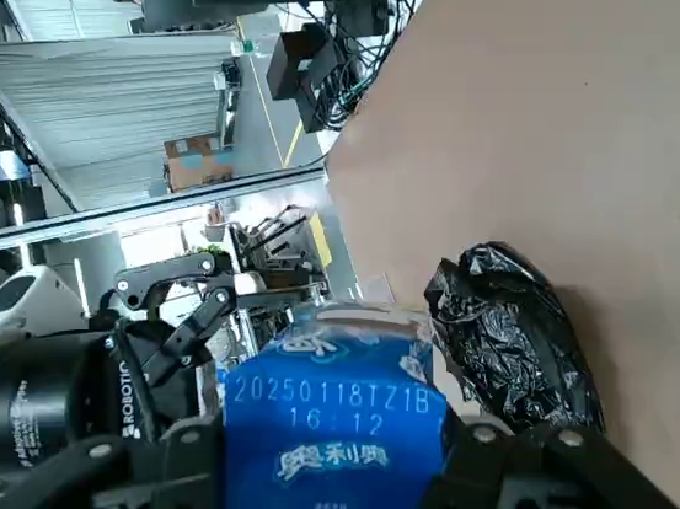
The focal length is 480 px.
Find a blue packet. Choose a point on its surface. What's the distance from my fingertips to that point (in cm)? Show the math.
Where the fingertips would meet: at (343, 382), depth ~ 15.6 cm
Blue packet: at (336, 411), depth ~ 11.5 cm
Ahead = object depth - fingertip depth = 11.5 - 15.6 = -4.1 cm
Right of the fingertips ~ 0.0 cm
Down from the fingertips ~ -0.7 cm
Total distance = sqrt(ahead**2 + right**2 + down**2) = sqrt((-4.1)**2 + 0.0**2 + (-0.7)**2) = 4.2 cm
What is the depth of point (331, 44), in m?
1.11
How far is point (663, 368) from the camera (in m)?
0.55
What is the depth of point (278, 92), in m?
1.31
